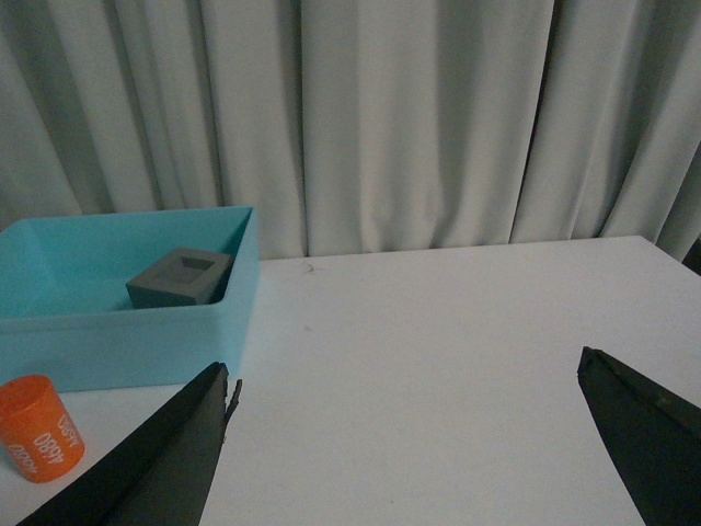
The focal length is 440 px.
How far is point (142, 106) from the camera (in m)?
0.537
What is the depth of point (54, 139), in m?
0.567
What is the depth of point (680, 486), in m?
0.073
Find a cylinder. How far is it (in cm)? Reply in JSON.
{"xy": [41, 429], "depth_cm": 34.3}
